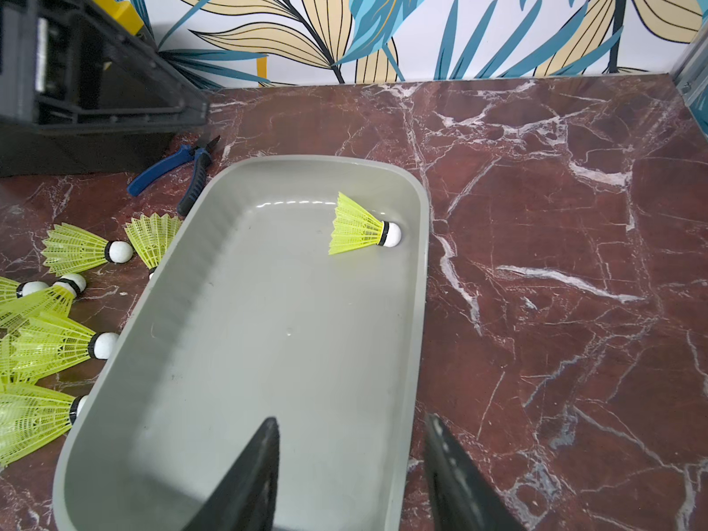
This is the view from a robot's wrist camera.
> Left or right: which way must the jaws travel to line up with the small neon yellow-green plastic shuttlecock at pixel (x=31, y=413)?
Left.
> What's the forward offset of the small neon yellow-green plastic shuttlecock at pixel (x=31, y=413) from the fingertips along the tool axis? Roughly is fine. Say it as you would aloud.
Twelve centimetres.
